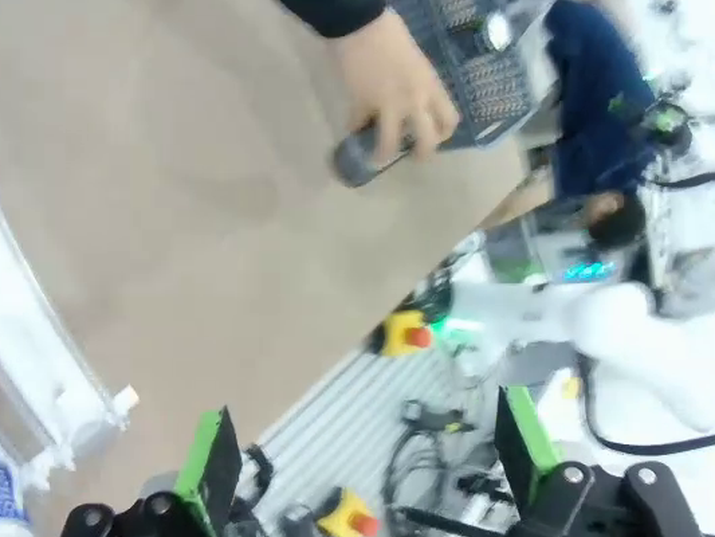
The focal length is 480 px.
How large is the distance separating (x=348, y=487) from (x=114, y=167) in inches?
27.02

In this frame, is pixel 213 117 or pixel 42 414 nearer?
pixel 42 414

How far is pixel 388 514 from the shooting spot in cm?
91.0

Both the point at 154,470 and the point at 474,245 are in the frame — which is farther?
the point at 474,245

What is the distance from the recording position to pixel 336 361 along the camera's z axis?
2.105 ft

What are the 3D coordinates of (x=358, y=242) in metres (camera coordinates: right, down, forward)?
(0.002, -0.036, 0.671)

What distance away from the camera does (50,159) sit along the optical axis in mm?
390

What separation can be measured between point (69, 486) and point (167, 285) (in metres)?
0.237

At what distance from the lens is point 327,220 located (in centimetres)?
63.3

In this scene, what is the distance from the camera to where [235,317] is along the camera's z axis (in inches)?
21.12

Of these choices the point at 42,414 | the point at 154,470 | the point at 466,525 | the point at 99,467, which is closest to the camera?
the point at 42,414

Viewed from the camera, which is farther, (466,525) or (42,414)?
(466,525)

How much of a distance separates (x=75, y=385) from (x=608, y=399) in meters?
0.890

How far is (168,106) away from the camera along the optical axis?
0.474m

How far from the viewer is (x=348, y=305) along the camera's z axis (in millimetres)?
657

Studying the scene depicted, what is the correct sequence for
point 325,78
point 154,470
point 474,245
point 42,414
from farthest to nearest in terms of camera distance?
point 474,245
point 325,78
point 154,470
point 42,414

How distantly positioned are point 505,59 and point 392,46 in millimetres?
492

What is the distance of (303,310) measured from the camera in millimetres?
606

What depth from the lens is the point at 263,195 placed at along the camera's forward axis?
1.842ft

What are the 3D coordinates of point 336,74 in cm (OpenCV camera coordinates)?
(-2.9, -26.9, 63.8)

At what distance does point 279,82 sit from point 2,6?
349mm

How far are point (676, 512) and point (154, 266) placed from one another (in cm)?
48.2

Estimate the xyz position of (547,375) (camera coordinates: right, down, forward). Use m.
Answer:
(0.542, 0.301, 1.283)
